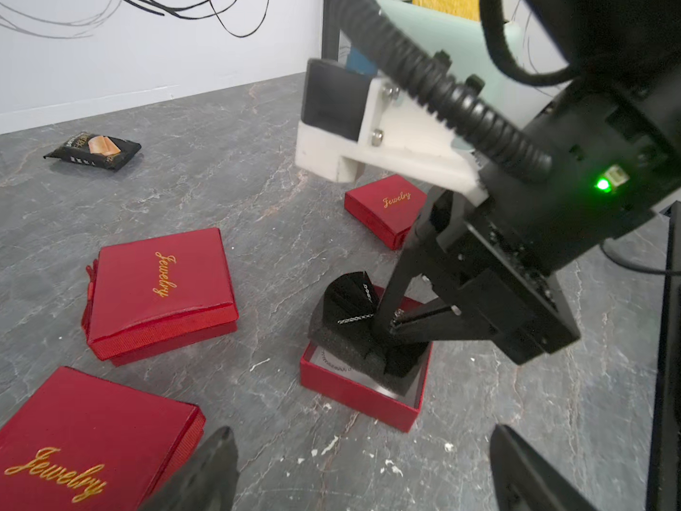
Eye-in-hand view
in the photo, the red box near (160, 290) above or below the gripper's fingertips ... Above.
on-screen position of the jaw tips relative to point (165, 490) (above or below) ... Above.
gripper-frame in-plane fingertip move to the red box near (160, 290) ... Left 14.2 cm / down 3.4 cm.
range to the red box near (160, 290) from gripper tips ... 19.4 cm.
